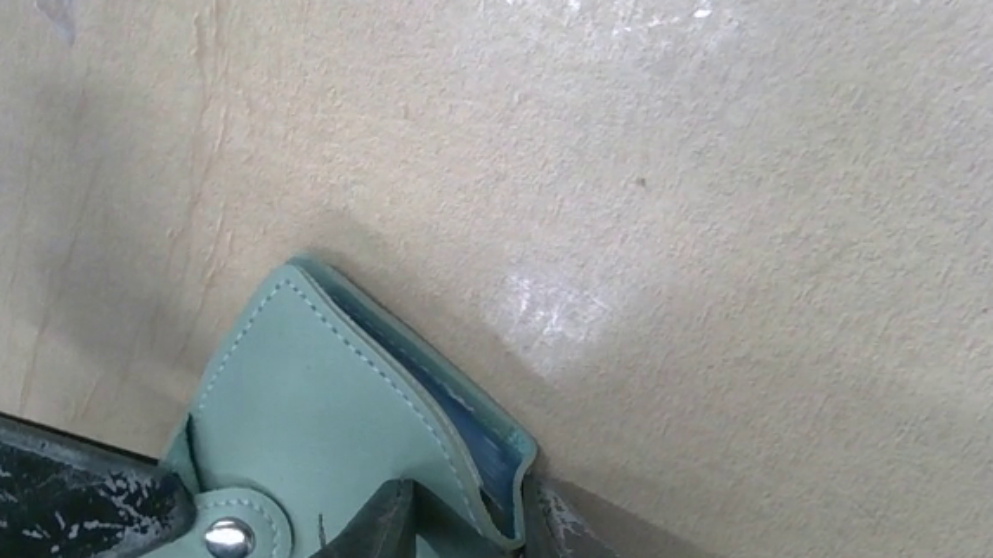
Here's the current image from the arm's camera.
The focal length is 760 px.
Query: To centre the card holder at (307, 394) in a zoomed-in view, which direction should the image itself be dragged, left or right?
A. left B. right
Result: B.
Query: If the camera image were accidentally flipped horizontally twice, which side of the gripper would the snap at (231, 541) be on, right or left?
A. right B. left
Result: B.
